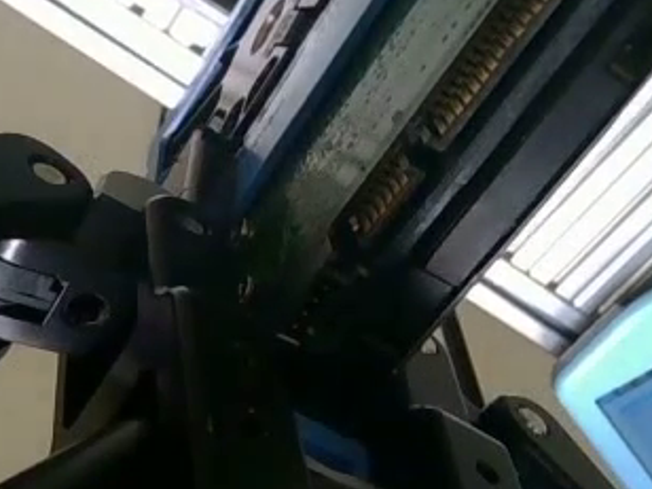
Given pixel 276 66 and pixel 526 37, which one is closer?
pixel 526 37

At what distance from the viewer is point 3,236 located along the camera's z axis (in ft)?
0.321

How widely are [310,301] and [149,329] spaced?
24 millimetres

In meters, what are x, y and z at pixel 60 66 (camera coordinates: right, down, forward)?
(-0.425, -0.285, 1.307)

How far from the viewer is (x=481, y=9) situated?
0.106 m

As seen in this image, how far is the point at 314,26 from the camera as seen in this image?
150 mm

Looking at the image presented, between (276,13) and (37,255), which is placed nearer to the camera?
(37,255)

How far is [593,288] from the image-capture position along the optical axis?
0.570 m

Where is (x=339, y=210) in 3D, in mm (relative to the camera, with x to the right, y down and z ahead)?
(2, -5, 114)

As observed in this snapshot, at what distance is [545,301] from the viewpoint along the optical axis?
574 millimetres

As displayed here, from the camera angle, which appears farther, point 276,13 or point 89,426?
point 276,13

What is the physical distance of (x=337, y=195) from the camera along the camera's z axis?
0.116m

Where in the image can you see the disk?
[451,20]

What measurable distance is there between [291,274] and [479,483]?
0.039 meters

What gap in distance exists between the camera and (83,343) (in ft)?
0.357

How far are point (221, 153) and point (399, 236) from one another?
0.051 meters

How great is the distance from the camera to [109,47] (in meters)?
0.482
